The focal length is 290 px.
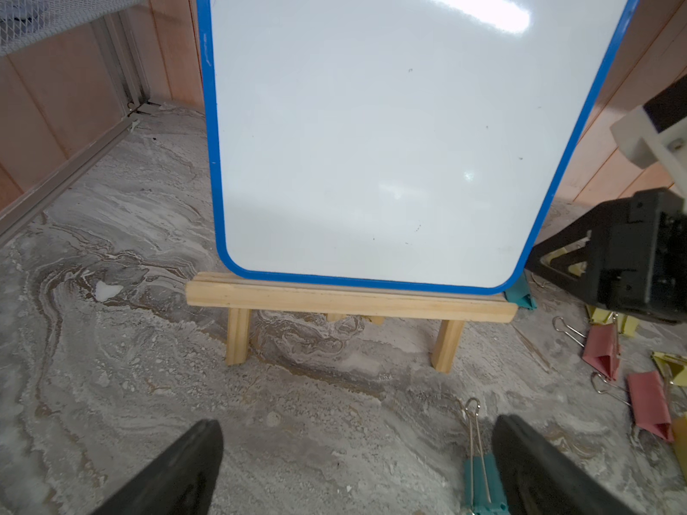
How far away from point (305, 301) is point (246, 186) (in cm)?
7.3

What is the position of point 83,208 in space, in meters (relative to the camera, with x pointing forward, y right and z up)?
(0.304, -0.259, 0.046)

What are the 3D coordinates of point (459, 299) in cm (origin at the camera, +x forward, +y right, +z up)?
(19.5, 8.1, -2.7)

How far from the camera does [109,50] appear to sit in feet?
1.366

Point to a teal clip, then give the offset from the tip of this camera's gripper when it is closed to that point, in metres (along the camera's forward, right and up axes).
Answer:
(481, 484), offset (0.094, 0.089, -0.092)

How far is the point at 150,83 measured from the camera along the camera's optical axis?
46.3cm

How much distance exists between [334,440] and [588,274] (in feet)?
0.662

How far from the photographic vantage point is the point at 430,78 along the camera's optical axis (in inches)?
5.76

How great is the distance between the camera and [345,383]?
0.236 metres

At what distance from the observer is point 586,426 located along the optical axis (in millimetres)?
244

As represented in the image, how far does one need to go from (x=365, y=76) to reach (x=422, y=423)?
9.07 inches

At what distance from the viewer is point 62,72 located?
1.231ft

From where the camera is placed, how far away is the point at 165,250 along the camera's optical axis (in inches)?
11.31

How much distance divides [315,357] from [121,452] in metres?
0.136

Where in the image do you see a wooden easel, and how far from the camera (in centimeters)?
[345,300], 18.5 centimeters

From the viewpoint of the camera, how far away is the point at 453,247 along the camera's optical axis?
187 mm

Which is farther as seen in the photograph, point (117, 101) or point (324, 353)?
point (117, 101)

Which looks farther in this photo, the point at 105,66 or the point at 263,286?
the point at 105,66

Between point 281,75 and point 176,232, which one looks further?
point 176,232
